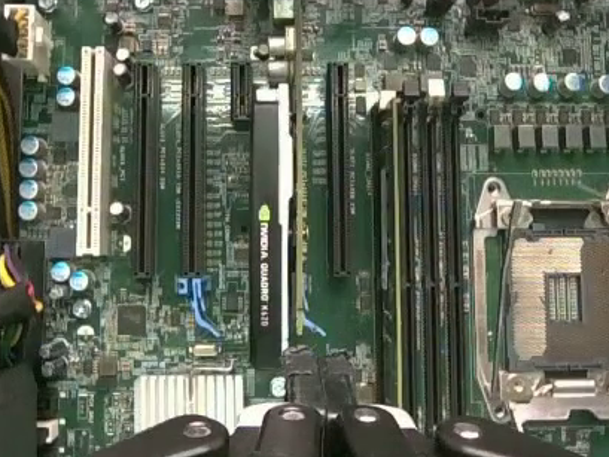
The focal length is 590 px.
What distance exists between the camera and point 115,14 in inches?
9.60

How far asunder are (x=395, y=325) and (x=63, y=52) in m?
0.182

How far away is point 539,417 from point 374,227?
10.0 centimetres

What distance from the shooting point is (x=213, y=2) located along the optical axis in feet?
0.817

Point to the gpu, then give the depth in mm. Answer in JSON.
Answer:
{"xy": [271, 225], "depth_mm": 178}

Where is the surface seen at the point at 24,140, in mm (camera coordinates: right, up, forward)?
(-116, 36, 235)

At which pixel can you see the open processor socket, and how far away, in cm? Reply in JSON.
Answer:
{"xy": [563, 301], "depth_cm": 25.2}

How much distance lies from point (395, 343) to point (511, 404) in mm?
52

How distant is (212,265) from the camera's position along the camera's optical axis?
0.804 feet

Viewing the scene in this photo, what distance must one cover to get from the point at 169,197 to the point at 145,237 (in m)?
0.019

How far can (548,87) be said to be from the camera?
0.817 feet

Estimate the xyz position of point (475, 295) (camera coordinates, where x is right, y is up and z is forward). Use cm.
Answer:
(7.2, -2.8, 25.0)

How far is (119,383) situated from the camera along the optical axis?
24.1cm

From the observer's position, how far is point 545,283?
252 millimetres

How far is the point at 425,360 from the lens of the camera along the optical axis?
24.6 centimetres

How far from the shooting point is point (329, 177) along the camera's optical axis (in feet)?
0.811
